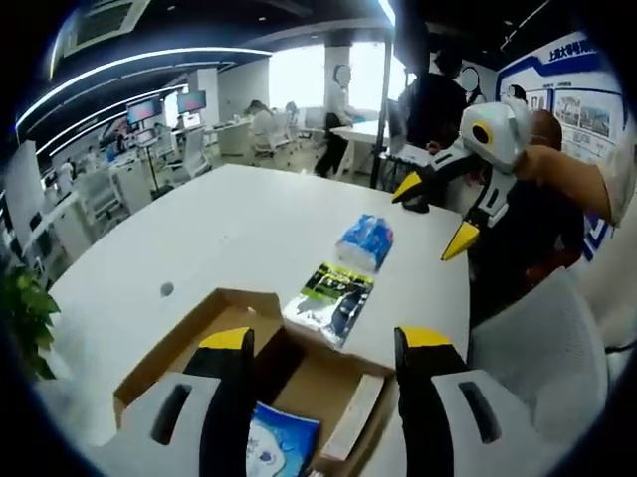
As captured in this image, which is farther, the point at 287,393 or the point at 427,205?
the point at 427,205

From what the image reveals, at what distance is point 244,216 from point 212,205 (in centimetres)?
17.3

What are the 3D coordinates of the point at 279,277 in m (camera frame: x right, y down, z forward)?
(-0.097, 0.085, 0.420)

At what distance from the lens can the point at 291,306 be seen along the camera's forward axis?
0.364m

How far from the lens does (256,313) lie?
282mm

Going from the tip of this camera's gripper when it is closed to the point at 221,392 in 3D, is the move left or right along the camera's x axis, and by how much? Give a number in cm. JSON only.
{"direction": "left", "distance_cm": 3.3}

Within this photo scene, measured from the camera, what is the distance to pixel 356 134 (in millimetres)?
1960

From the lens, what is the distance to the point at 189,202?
0.690 m

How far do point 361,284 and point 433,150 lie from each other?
2.811 ft

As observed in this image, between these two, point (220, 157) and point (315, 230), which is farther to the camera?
point (220, 157)

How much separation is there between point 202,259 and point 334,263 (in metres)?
0.322

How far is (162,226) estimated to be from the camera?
1.844ft

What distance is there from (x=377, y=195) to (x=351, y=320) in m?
0.513

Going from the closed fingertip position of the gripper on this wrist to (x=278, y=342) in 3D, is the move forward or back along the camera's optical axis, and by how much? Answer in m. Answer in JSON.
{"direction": "forward", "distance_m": 0.114}

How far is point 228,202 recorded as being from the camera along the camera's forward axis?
2.244 ft

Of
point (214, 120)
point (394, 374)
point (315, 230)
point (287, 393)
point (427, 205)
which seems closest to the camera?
point (394, 374)

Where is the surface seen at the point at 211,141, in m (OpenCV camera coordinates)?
(-2.716, -2.254, 4.073)

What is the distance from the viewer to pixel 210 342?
8.1cm

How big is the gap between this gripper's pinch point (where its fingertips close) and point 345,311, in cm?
24.7

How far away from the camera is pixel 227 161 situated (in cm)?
346.9

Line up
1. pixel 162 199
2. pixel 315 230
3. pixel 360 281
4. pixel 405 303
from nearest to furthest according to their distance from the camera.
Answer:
pixel 405 303 → pixel 360 281 → pixel 315 230 → pixel 162 199

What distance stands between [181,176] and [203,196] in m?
1.822

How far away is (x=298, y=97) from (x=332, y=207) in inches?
196.13

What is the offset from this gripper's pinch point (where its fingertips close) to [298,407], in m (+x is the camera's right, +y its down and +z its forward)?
(-0.036, 0.186, 0.092)

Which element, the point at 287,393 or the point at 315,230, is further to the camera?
the point at 315,230

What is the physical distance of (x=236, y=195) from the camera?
2.386 ft

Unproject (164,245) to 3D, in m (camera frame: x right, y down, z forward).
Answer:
(-0.471, 0.027, 0.480)
